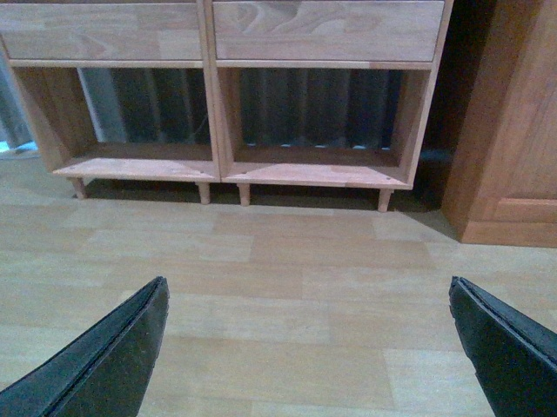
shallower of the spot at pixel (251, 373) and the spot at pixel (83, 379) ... the spot at pixel (83, 379)
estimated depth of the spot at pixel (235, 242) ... 99.4 centimetres
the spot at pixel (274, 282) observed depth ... 85.6 centimetres
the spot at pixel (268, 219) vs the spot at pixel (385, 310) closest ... the spot at pixel (385, 310)
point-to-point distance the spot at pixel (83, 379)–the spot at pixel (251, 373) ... 64.3 centimetres
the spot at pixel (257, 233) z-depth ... 103.6 centimetres
